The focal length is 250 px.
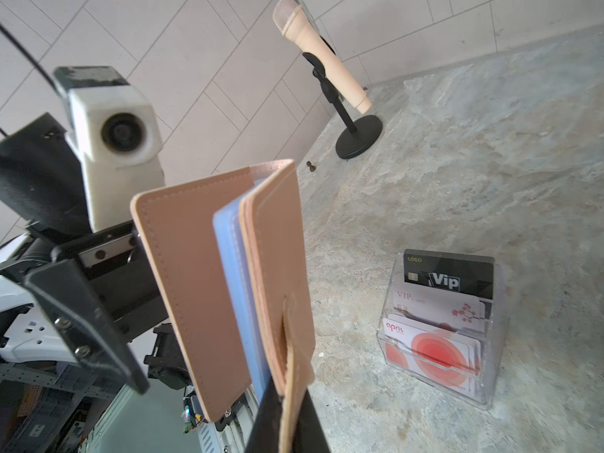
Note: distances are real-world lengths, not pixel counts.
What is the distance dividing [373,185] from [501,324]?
1.004 feet

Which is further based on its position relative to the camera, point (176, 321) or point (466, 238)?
point (466, 238)

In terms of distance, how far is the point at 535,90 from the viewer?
418mm

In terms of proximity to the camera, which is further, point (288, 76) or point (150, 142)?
point (288, 76)

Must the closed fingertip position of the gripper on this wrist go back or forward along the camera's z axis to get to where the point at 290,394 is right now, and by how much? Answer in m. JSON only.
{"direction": "back", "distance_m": 0.024}

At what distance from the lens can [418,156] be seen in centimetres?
49.1

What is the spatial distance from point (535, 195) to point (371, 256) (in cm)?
21.2

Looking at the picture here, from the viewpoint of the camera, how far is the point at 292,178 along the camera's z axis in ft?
0.40

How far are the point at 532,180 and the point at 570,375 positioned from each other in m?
0.21

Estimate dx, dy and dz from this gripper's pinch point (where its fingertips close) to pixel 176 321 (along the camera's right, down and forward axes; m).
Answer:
(-0.055, -0.012, 0.027)

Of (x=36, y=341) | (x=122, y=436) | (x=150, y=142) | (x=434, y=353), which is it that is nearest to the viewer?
(x=150, y=142)

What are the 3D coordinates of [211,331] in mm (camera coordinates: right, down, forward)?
(-51, 54, 135)

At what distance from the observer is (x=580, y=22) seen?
41.8 centimetres

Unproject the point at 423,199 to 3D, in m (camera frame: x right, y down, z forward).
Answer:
(0.195, -0.040, 0.432)

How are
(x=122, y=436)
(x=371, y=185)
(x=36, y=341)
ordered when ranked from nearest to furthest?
(x=36, y=341), (x=371, y=185), (x=122, y=436)

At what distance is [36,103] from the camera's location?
502 mm

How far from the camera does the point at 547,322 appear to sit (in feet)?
0.87

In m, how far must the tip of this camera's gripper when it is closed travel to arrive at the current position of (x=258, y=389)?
0.01

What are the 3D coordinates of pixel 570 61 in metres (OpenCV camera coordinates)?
(0.381, -0.218, 0.408)

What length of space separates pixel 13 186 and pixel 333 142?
64.1cm

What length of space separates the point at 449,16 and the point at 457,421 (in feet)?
1.98

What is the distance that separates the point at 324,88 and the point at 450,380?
1.701 feet

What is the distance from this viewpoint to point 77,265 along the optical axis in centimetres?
14.7

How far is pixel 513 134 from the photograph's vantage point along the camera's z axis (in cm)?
39.9

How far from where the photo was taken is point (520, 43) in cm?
47.7

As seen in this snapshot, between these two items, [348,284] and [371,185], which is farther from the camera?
[371,185]

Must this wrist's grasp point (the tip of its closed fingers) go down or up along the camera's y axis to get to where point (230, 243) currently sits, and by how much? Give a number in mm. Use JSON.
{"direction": "up", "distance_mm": 50}
